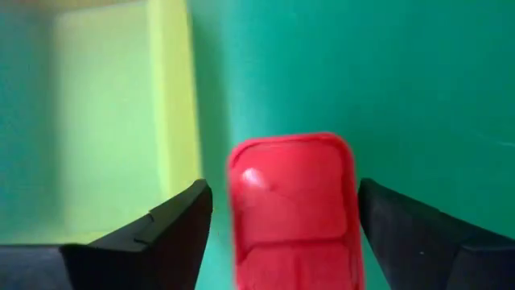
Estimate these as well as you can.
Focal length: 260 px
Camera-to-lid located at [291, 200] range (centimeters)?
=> Close to 10.3 cm.
